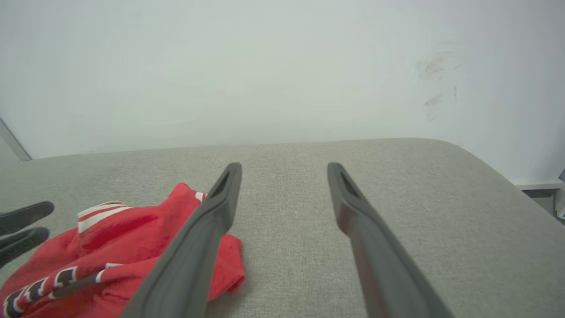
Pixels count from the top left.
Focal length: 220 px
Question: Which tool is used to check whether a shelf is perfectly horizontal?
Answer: A spirit level

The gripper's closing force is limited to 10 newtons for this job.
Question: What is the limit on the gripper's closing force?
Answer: 10 newtons

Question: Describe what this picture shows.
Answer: Gray gripper fingers reach over a gray surface in front of a pale wall, with a crumpled red cloth with white and black markings at the left.

Question: distance the garment @ (111, 238) and the surface at (491, 140)
Answer: about 89.6cm

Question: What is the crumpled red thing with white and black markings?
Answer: A piece of fabric

Question: Of the two, the surface at (230, 304) and the surface at (419, 152), which one is farther back?
Answer: the surface at (419, 152)

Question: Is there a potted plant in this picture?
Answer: No, there isn't.

